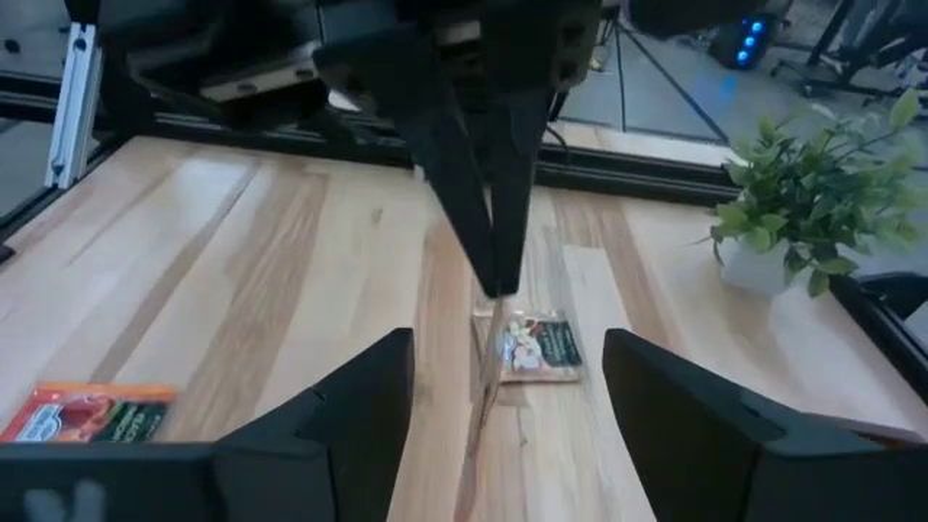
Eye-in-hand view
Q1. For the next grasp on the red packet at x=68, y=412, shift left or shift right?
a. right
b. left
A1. b

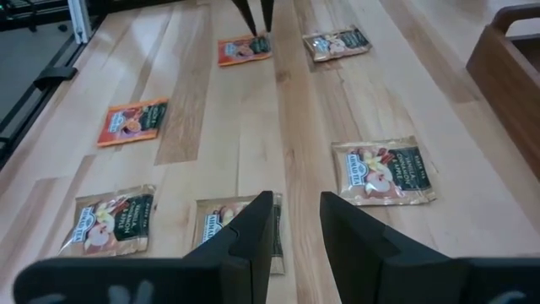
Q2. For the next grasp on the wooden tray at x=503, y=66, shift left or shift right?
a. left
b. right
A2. b

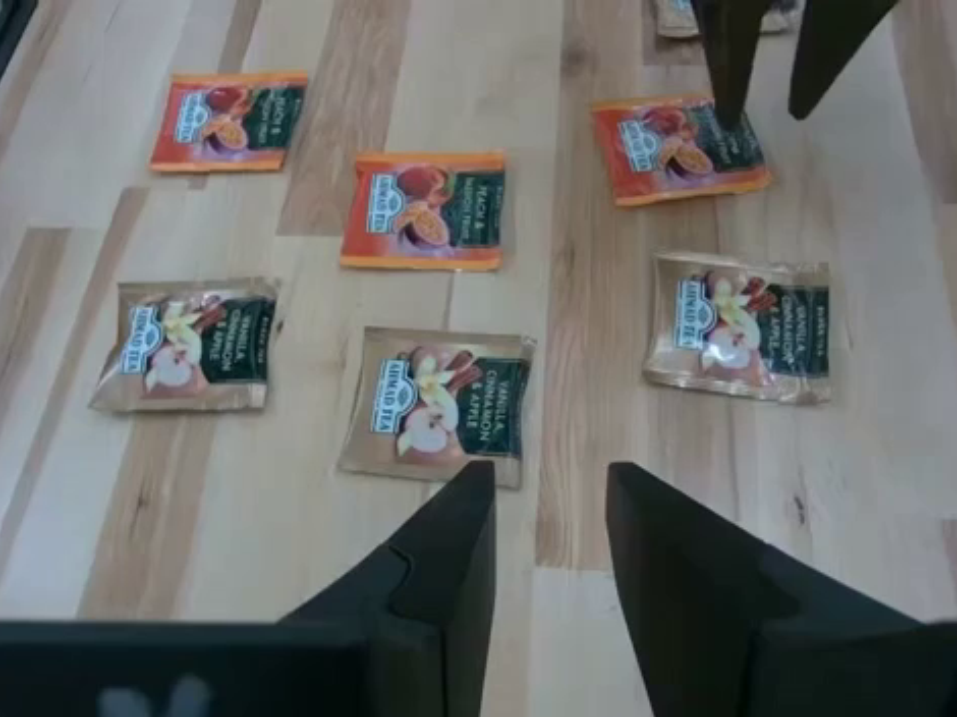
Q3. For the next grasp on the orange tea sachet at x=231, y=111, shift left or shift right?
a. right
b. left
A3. b

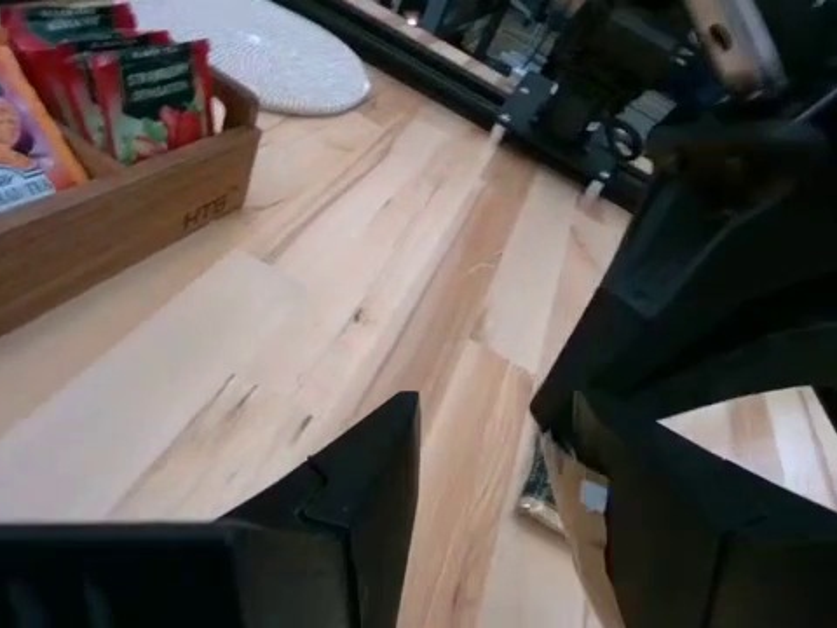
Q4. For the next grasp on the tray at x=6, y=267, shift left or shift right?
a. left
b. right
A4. a

